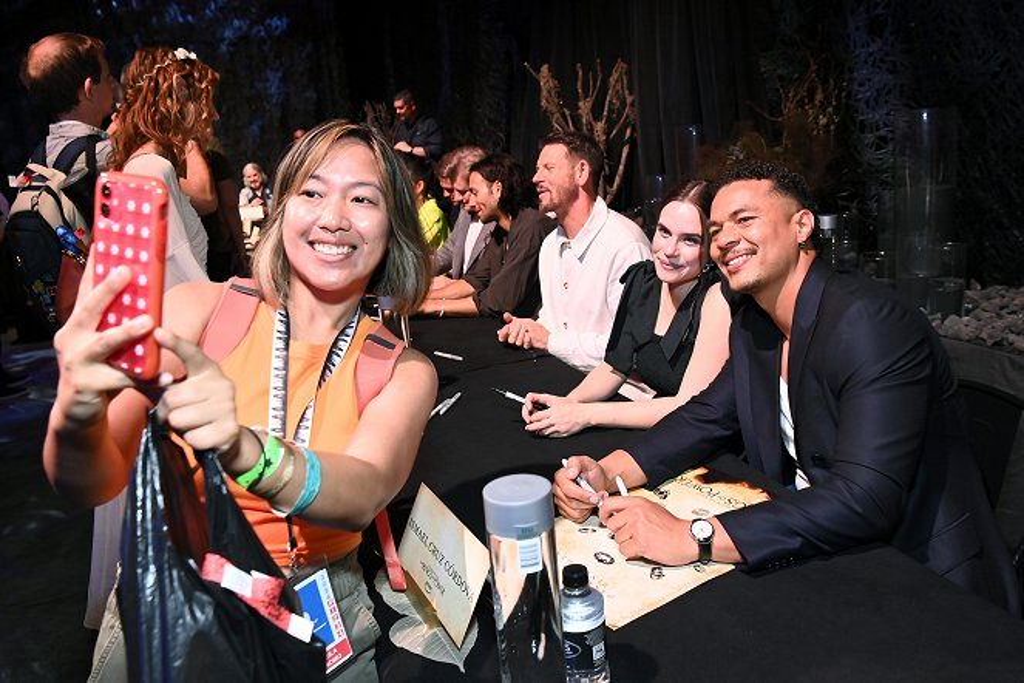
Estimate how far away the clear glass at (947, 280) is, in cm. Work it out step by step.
Opposite edges: (951, 241), (943, 317)
Physical size parallel to the image plane ≈ 30.2 cm
Size in the image = √((951 − 943)² + (317 − 241)²) = 76 px
Focal length ≈ 810 px
Depth = focal length × physical size / size in the image = 810 × 30.2 / 76 = 321.9 cm
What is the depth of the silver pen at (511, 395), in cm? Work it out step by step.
Opposite edges: (493, 388), (524, 401)
Physical size parallel to the image plane ≈ 8.6 cm
Size in the image = √((524 − 493)² + (401 − 388)²) = 34 px
Depth = focal length × physical size / size in the image = 810 × 8.6 / 34 = 204.9 cm
